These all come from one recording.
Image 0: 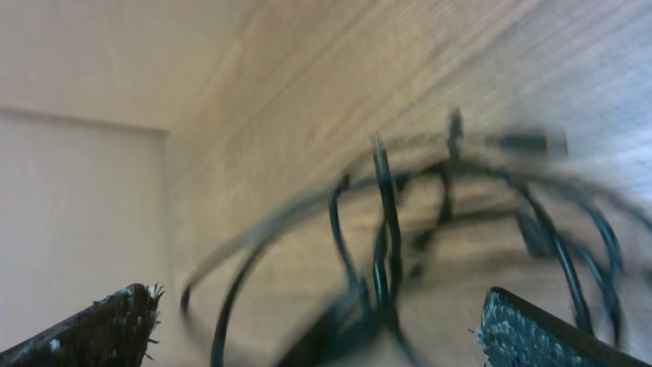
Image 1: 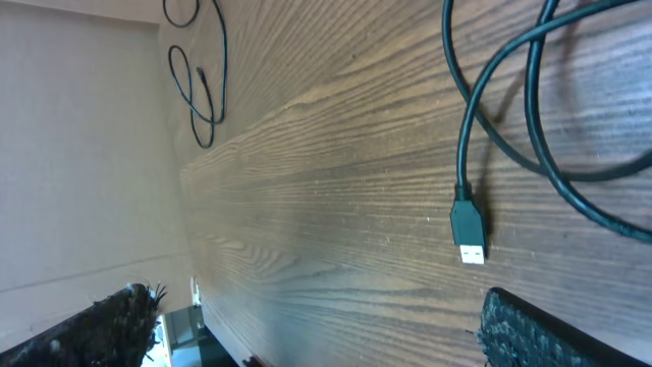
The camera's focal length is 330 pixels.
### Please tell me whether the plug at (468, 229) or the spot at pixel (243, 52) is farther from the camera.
the spot at pixel (243, 52)

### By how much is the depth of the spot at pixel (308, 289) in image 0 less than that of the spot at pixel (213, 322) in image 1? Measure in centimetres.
39.1 cm

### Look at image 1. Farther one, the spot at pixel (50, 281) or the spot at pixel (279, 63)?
the spot at pixel (50, 281)

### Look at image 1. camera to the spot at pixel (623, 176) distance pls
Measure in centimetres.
approx. 12.8 cm

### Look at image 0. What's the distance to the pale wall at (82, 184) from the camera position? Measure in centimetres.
approx. 80.6 cm

